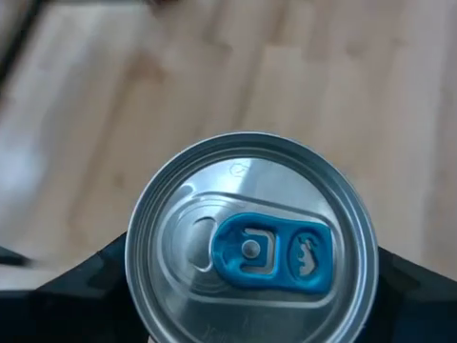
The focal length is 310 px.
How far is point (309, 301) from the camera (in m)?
0.068
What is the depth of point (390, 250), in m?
0.257
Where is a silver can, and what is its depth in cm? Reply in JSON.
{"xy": [251, 246], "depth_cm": 7.1}
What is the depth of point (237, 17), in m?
0.395
